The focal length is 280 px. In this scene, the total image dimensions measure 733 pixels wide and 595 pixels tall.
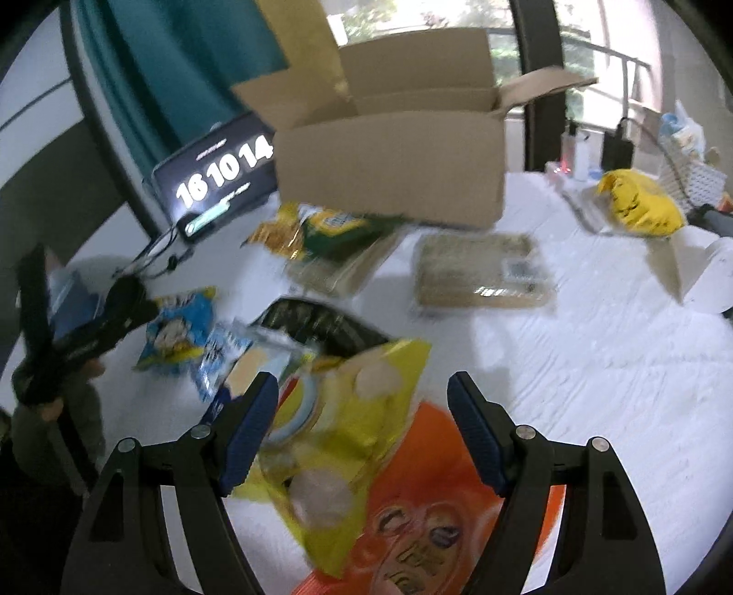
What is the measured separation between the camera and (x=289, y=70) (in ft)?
1.17

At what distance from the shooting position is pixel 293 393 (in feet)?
0.44

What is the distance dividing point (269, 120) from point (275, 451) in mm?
370

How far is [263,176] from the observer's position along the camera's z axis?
445 mm

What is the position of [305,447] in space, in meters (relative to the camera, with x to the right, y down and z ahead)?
(-0.026, 0.068, 0.114)

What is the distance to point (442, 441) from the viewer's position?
0.13 metres

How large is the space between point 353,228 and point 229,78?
0.43 metres

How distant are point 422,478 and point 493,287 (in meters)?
0.14

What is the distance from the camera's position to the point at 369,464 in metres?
0.11

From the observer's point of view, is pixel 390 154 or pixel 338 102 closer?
pixel 390 154

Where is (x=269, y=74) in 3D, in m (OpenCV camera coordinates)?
(-0.148, -0.356, 0.325)

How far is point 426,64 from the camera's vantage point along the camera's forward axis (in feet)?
1.11

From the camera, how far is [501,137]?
0.669ft

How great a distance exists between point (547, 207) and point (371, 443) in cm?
33.7

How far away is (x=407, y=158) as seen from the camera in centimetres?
25.0

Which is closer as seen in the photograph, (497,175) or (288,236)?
(497,175)

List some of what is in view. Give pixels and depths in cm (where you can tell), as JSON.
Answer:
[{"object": "yellow cloth", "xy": [642, 206]}, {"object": "open cardboard box", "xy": [394, 151], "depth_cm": 25.2}, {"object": "blue bag", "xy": [181, 330], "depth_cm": 24.5}, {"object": "yellow snack bag", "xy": [348, 440], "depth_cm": 11.6}, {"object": "orange bag", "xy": [431, 517], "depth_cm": 9.9}]

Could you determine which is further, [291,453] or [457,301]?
[457,301]
